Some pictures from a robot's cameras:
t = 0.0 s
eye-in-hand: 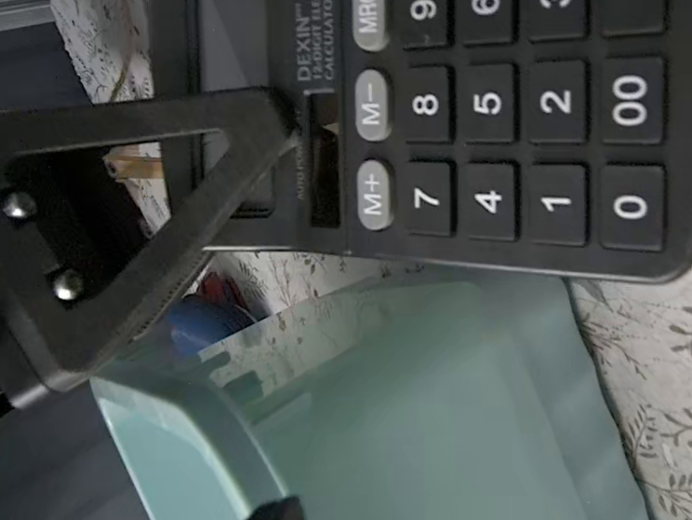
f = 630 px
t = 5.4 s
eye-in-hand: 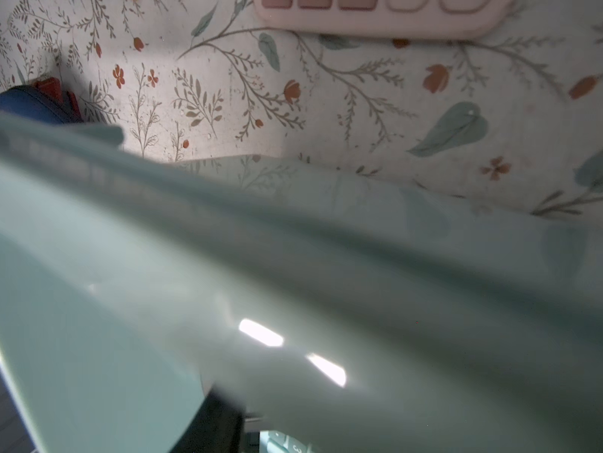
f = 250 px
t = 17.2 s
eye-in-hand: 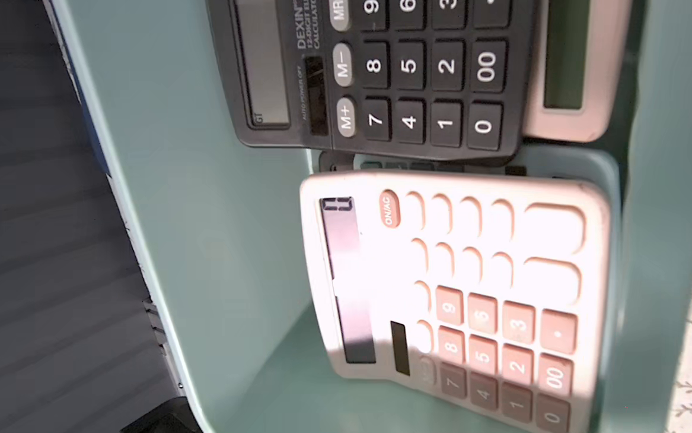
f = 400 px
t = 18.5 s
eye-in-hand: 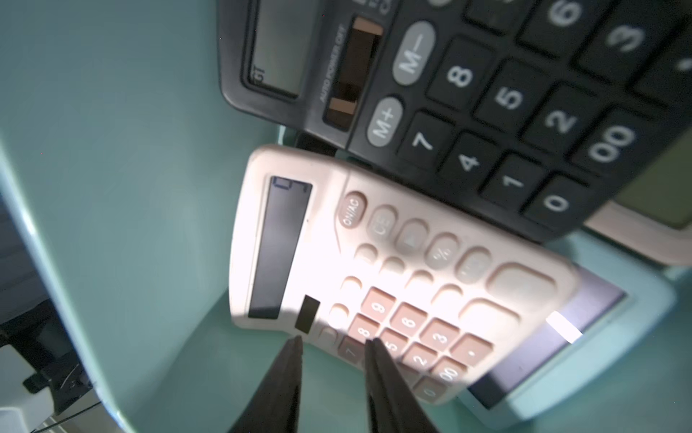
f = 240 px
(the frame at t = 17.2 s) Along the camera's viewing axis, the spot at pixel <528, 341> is 169 mm out.
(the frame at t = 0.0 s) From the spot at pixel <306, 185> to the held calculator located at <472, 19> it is 65 mm.
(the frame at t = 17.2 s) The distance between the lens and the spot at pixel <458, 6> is 155 mm.
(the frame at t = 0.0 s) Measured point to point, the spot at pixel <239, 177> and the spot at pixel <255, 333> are 63 mm apart.
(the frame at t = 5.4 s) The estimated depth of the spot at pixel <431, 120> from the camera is 132 mm.
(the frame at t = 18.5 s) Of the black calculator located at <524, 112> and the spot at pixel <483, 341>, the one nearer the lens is the black calculator located at <524, 112>.
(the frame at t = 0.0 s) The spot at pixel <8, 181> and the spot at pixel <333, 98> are 77 mm apart.
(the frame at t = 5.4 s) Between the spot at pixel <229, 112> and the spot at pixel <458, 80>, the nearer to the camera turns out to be the spot at pixel <458, 80>.
